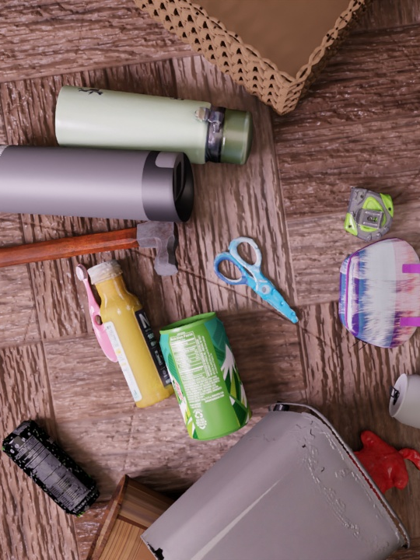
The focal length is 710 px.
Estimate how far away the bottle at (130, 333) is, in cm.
90.1
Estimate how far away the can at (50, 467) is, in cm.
91.6
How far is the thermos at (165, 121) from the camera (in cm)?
86.5
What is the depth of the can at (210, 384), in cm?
89.3
